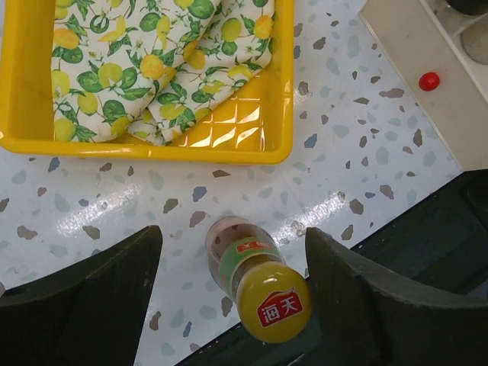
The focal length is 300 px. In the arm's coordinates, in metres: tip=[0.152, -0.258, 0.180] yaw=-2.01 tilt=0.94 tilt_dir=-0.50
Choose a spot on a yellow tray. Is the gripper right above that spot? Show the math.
Yellow tray: pixel (284, 91)
Where the gripper would land: (228, 229)
Gap right in the picture ≈ 0.050 m
Gap up in the picture ≈ 0.119 m
Picture right, in the arm's axes = (cos(yaw), sin(yaw)) = (cos(-2.01), sin(-2.01)) = (-0.425, -0.905)
Picture up, in the arm's axes = (-sin(yaw), cos(yaw)) = (0.905, -0.425)
Move = gap right · picture right + gap up · picture up = 0.050 · (-0.425, -0.905) + 0.119 · (0.905, -0.425) = (0.086, -0.096) m
Target = tip + move = (0.152, -0.258) + (0.086, -0.096) = (0.238, -0.354) m
Length of the move = √(0.086² + (-0.096)²) = 0.129 m
Lined up (within 0.02 m)? 0.129 ≥ 0.02, so no
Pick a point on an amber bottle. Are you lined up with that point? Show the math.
Amber bottle: pixel (252, 267)
Where the gripper would land: (228, 229)
Gap right in the picture ≈ 0.009 m
Gap up in the picture ≈ -0.015 m
Picture right, in the arm's axes = (cos(yaw), sin(yaw)) = (cos(-2.01), sin(-2.01)) = (-0.425, -0.905)
Picture up, in the arm's axes = (-sin(yaw), cos(yaw)) = (0.905, -0.425)
Move = gap right · picture right + gap up · picture up = 0.009 · (-0.425, -0.905) + (-0.015) · (0.905, -0.425) = (-0.017, -0.002) m
Target = tip + move = (0.152, -0.258) + (-0.017, -0.002) = (0.135, -0.260) m
Length of the move = √((-0.017)² + (-0.002)²) = 0.017 m
Lined up (within 0.02 m)? 0.017 < 0.02, so yes
